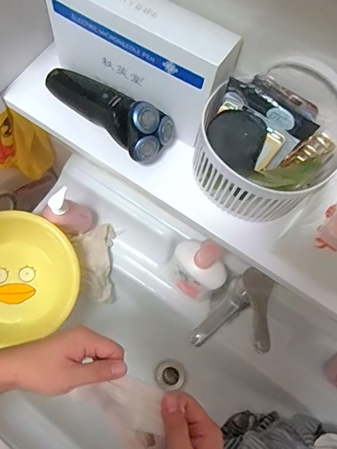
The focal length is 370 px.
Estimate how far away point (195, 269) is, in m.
0.606
